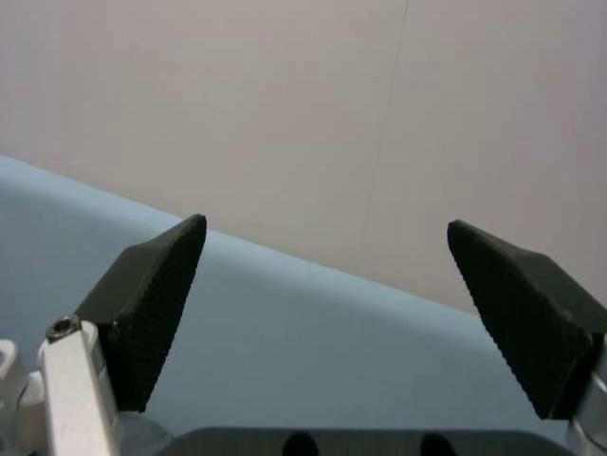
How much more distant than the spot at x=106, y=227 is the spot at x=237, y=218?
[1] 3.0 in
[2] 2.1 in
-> 1
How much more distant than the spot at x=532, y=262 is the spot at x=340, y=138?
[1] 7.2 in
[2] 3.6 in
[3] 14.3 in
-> 3
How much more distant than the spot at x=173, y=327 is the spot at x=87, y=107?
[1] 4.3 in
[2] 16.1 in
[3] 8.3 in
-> 2
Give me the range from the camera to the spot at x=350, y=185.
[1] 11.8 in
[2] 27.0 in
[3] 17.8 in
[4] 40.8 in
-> 3
